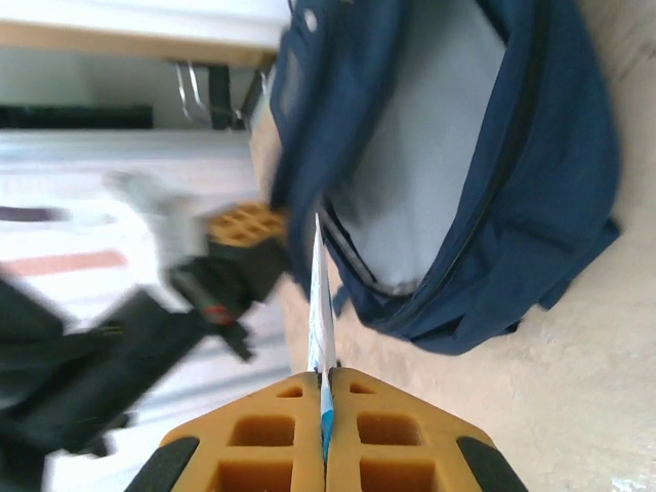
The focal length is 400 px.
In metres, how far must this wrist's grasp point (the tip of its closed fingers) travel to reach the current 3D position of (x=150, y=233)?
0.14

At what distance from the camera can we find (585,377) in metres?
0.27

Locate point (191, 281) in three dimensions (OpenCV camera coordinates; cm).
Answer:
(-7.7, 2.2, 23.2)

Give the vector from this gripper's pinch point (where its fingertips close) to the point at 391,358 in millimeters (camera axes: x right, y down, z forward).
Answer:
(78, 104, 392)

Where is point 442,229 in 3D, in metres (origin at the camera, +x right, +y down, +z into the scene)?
(0.103, -0.013, 0.355)

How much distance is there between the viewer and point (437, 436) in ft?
0.21

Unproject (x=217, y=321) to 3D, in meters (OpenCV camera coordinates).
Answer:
(-0.063, 0.046, 0.236)

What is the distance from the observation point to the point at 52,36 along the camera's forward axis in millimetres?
639

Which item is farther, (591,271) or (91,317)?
(91,317)

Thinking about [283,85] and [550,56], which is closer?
[550,56]

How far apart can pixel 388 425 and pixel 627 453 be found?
27.1 cm

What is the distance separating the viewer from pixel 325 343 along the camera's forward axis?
9.4cm

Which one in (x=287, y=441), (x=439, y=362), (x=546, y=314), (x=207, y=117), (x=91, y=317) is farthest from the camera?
(x=207, y=117)

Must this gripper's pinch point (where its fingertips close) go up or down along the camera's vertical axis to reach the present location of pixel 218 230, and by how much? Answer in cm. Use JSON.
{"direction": "up", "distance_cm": 4.3}

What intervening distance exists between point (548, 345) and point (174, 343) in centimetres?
26.0

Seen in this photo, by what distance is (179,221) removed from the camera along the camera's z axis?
211 millimetres

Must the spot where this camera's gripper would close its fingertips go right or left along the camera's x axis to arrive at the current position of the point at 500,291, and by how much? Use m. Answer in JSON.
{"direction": "right", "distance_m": 0.110}

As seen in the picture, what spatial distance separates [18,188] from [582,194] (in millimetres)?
906

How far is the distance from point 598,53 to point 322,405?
27.6cm

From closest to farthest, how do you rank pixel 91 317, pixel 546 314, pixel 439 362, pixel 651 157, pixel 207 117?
pixel 651 157
pixel 546 314
pixel 439 362
pixel 91 317
pixel 207 117

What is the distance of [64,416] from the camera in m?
0.22

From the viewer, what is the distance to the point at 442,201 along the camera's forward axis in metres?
0.35

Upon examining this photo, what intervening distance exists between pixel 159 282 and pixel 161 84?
316.3 cm

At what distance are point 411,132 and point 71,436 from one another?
1.100 feet

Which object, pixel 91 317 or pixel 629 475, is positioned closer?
pixel 629 475

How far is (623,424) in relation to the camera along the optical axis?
0.823 feet

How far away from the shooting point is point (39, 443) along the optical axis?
0.23 m
